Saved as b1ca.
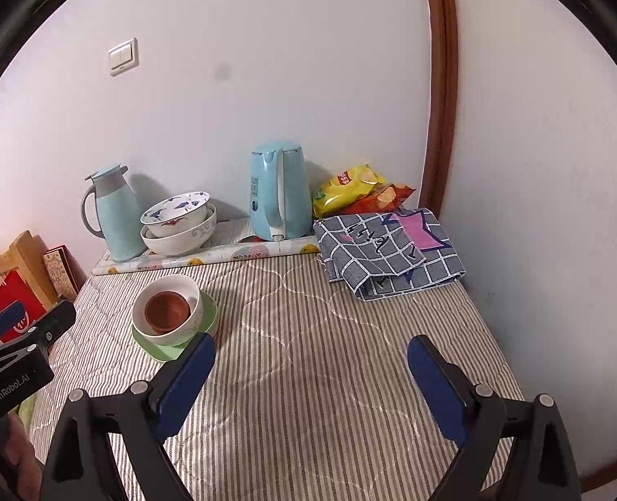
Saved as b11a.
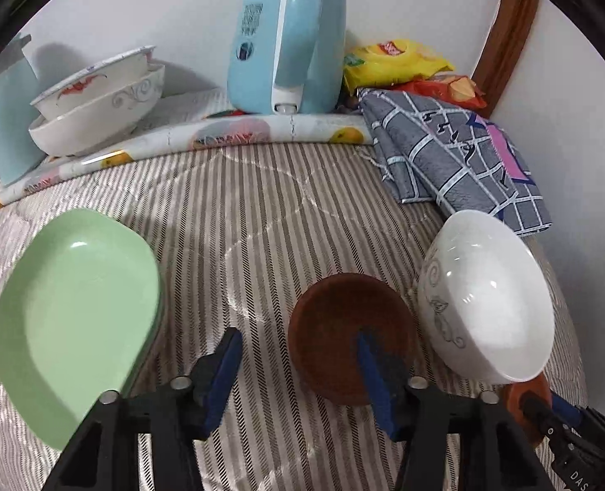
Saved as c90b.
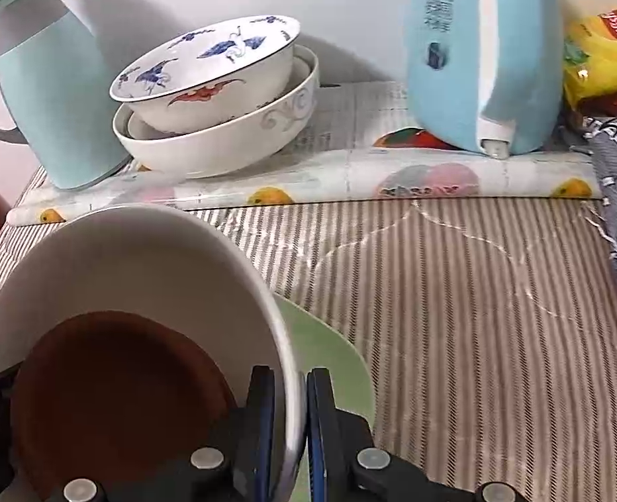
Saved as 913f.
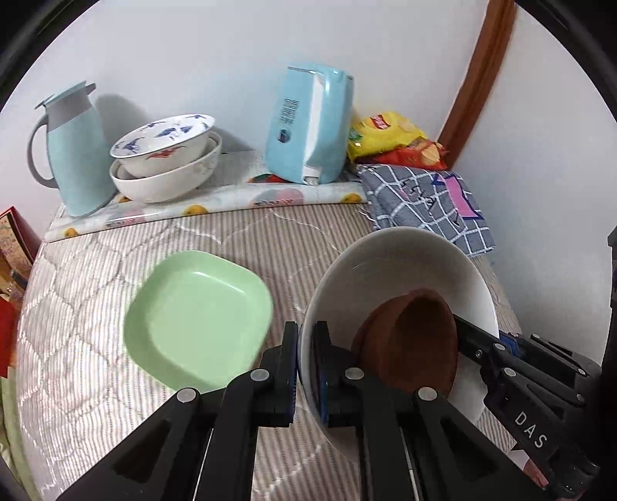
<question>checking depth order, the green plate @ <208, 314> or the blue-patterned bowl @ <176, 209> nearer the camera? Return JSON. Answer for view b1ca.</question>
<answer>{"answer": "green plate"}</answer>
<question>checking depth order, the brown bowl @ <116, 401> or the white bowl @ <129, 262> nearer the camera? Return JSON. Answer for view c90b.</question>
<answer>{"answer": "brown bowl"}</answer>
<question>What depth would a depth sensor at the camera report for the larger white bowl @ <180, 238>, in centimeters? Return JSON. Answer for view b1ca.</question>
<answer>{"answer_cm": 47.7}</answer>
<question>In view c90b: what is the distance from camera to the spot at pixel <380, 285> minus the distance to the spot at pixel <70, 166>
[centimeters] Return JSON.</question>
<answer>{"answer_cm": -10.9}</answer>
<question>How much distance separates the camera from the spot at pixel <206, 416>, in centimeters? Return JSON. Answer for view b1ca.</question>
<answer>{"answer_cm": 26.2}</answer>
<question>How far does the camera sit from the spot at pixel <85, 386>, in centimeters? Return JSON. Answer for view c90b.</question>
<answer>{"answer_cm": 11.2}</answer>
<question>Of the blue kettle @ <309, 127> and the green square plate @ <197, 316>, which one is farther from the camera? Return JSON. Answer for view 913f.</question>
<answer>{"answer": "blue kettle"}</answer>
